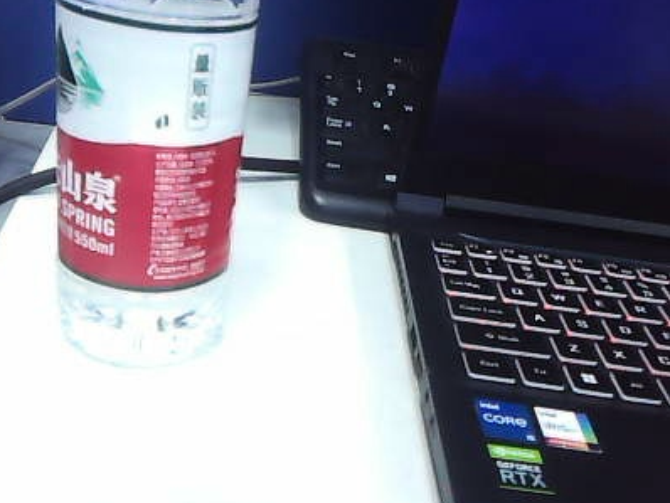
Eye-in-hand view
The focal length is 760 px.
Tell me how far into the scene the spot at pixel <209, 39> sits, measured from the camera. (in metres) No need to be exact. ~0.23 metres.
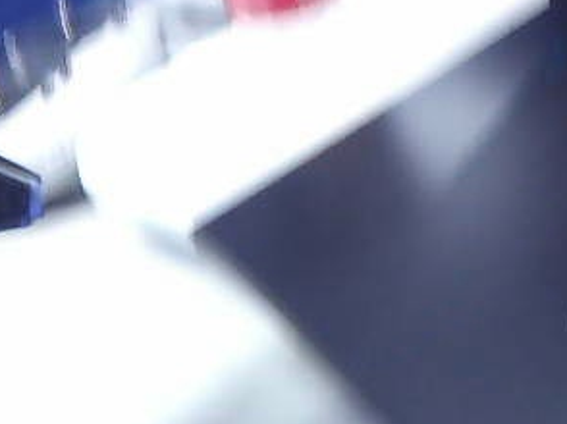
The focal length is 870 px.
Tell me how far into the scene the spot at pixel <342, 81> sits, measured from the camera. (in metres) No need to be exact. ~0.45 metres.
